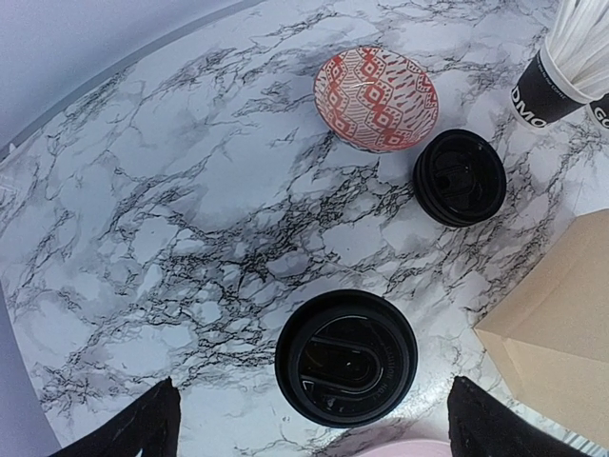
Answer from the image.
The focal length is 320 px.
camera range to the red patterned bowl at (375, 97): 317 millimetres.
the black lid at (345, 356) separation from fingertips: 86 millimetres.
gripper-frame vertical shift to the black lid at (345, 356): 49 millimetres down.
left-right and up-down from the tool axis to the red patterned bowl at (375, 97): 67 millimetres to the right, 88 millimetres up.
